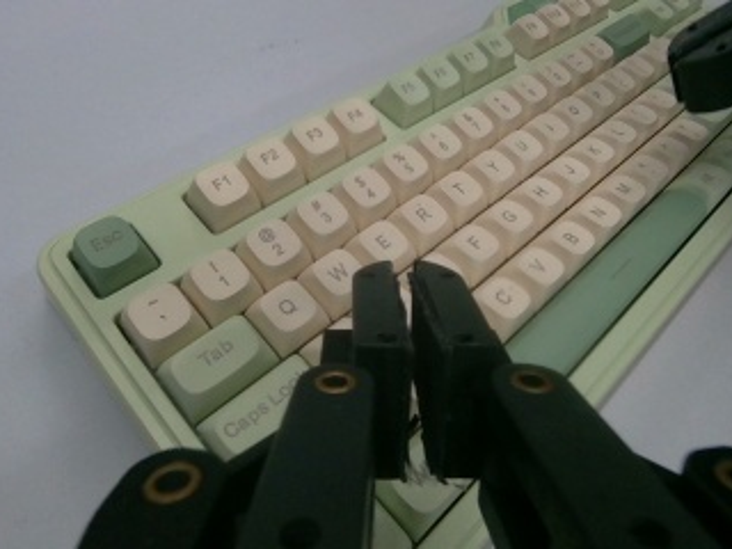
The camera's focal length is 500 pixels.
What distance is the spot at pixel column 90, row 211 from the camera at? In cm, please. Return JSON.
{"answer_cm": 19}
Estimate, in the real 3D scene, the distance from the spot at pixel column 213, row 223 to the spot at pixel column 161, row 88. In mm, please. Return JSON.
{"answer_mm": 125}
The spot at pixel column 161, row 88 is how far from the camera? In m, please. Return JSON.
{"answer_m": 0.24}
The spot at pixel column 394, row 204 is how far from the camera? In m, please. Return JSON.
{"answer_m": 0.17}
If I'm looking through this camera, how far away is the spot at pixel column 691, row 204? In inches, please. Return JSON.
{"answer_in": 7}
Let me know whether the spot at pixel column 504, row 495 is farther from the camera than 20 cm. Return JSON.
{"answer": false}
